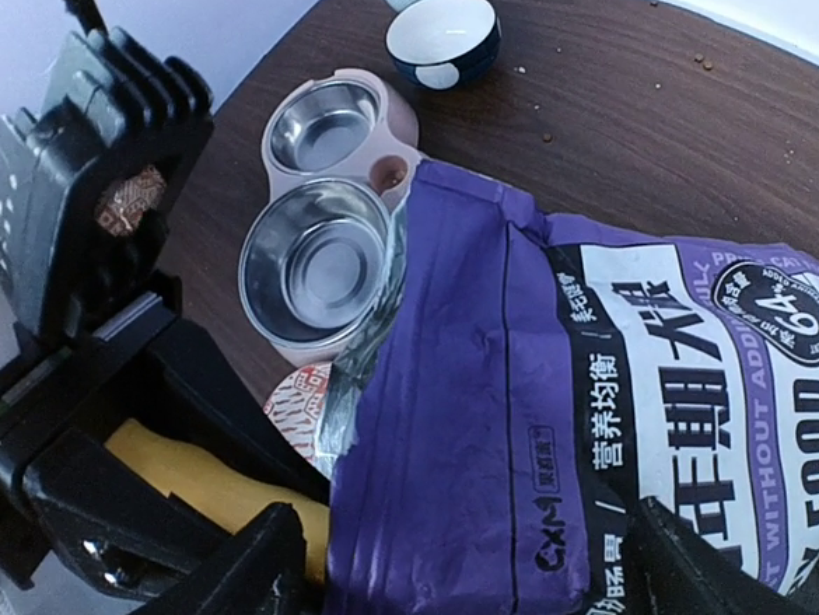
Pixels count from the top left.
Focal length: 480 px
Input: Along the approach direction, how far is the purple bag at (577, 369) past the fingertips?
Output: 4.7 cm
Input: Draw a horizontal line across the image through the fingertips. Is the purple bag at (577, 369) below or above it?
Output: Above
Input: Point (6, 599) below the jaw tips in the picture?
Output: Yes
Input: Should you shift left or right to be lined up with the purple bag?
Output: Right
